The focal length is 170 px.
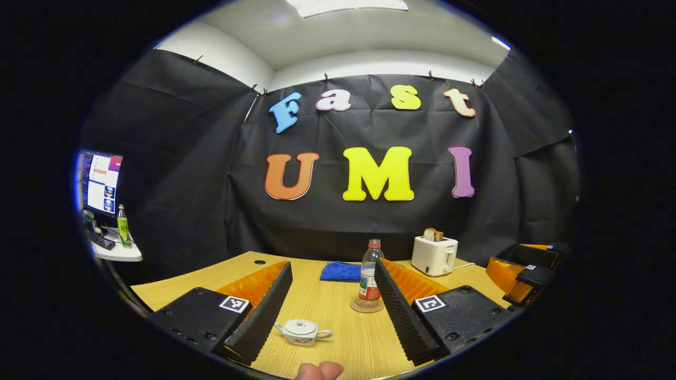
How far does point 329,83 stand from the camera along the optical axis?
0.93m

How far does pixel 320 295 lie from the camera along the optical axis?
1.259 ft

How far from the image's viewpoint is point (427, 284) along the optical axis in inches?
3.29

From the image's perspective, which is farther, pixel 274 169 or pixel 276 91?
pixel 276 91

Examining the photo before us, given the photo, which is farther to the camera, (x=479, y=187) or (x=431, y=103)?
(x=431, y=103)

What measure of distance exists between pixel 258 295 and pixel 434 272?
0.59 m

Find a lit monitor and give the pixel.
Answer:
(100,182)

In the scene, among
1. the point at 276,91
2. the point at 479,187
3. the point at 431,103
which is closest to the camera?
the point at 479,187

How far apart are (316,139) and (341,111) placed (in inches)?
9.72

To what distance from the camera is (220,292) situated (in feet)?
0.21

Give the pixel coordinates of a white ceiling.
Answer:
[369, 37]

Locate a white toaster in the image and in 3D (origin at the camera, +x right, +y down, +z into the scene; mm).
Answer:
(434, 255), at (335, 251, 466)

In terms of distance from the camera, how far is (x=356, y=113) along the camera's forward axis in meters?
0.82

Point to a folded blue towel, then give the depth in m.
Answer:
[340, 271], 0.535 m

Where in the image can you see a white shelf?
[119,254]

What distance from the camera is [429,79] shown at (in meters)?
0.76

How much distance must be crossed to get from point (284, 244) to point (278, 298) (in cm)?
69.6

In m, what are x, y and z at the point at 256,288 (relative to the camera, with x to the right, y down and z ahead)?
(-0.053, 0.073, 0.083)

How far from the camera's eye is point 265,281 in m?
0.10

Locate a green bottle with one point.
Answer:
(123,232)

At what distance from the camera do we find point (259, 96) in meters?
1.04

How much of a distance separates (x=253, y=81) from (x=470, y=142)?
1815 millimetres

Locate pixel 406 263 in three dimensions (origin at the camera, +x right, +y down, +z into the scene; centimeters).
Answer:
(30.6, 35.7, 62.7)
